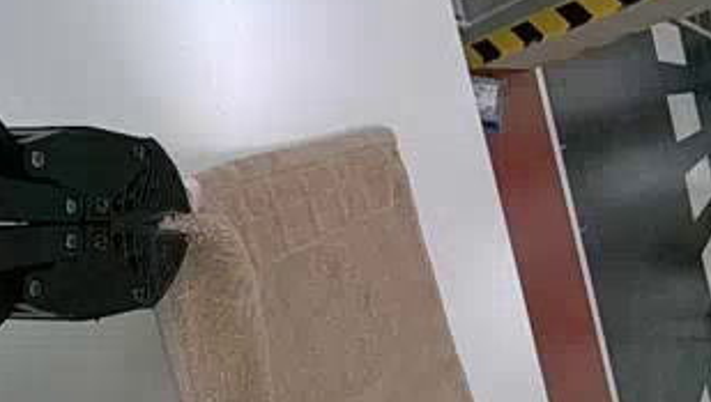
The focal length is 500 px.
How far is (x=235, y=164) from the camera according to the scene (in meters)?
0.34

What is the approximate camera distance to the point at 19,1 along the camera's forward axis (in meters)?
0.27

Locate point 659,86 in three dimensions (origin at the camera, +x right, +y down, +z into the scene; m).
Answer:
(3.352, -1.268, 5.526)

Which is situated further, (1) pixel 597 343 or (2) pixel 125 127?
(1) pixel 597 343

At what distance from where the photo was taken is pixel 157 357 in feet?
0.96

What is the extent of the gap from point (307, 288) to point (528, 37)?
1.99m

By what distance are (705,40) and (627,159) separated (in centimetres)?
675.3

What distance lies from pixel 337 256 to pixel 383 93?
16.8 cm

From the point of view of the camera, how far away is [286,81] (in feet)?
1.27

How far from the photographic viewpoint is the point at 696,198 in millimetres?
6008

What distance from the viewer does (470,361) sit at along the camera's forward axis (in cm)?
48.9

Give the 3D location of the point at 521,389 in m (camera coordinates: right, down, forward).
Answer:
(0.186, 0.213, 0.550)

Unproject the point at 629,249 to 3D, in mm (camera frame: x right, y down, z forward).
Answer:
(2059, 366, 3720)

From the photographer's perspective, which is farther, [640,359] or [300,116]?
[640,359]

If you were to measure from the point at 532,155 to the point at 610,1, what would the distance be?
0.97m

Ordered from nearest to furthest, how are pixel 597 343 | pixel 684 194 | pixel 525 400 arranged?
pixel 525 400 < pixel 597 343 < pixel 684 194

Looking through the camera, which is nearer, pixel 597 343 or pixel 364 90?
pixel 364 90

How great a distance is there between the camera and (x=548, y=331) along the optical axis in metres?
2.45

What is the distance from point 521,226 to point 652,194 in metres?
2.81

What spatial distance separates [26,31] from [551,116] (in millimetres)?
3059

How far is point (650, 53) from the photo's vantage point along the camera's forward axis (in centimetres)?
540.8

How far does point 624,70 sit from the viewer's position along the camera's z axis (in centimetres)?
453.9

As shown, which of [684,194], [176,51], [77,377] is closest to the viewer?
[77,377]
